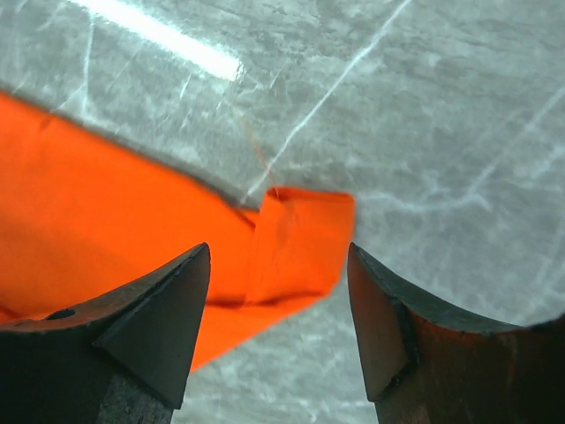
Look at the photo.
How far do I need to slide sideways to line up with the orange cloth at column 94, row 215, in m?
left by 0.133
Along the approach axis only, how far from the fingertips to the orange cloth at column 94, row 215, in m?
0.071
